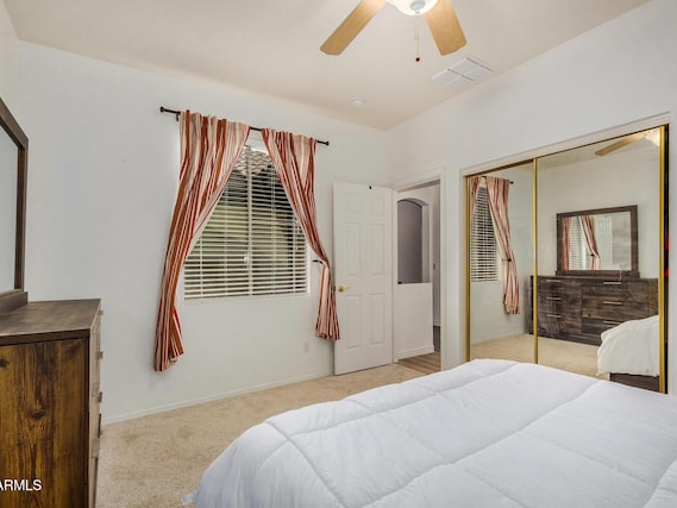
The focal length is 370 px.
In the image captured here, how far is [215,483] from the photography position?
4.15 ft

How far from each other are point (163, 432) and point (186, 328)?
83 centimetres

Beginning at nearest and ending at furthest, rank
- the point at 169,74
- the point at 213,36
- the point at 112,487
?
the point at 112,487 < the point at 213,36 < the point at 169,74

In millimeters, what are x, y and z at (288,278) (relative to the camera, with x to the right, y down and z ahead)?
(-517, 258, 3786)

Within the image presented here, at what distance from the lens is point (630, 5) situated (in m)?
2.36

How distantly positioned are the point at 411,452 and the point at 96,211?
2.89m

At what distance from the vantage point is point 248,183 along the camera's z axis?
3545 millimetres

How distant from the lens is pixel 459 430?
1.28 meters

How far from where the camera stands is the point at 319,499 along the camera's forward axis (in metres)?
0.93

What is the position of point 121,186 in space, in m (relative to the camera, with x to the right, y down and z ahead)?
(-1.75, -0.55, 2.95)

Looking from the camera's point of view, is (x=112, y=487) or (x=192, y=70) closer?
(x=112, y=487)

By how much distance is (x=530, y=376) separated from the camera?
1824 millimetres

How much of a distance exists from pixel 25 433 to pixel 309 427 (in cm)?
98

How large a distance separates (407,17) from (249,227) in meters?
2.17

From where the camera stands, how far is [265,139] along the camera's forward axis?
11.6ft

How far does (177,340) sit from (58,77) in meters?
2.20

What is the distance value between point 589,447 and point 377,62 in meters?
2.85

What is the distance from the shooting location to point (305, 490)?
97 cm

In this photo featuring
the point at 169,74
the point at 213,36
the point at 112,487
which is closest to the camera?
the point at 112,487

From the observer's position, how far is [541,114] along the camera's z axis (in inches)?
116

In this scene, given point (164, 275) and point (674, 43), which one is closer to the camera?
point (674, 43)

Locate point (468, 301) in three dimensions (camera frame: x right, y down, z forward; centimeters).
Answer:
(127, 47, 360)
